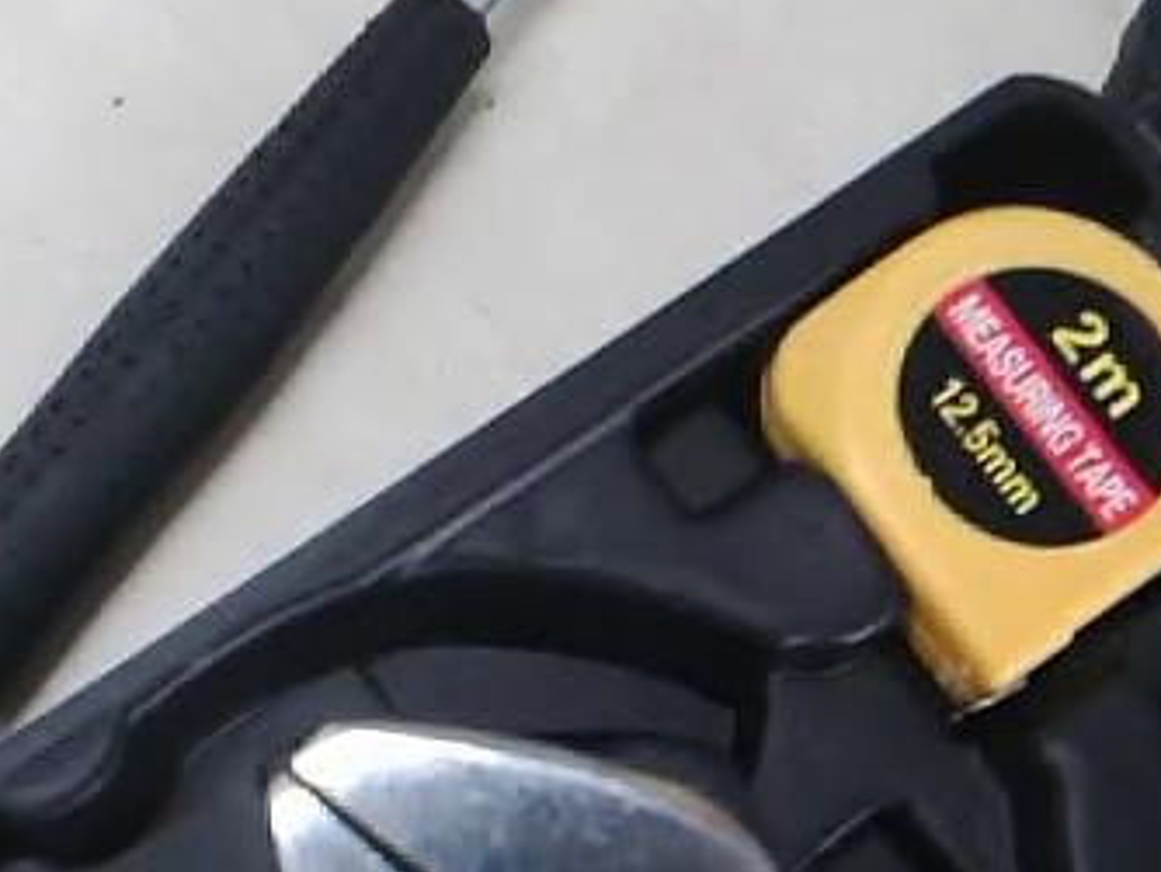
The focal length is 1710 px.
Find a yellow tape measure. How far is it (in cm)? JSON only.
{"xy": [1020, 404], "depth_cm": 24.6}
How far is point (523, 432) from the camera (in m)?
0.24
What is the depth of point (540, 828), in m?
0.12
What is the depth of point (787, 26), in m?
0.28
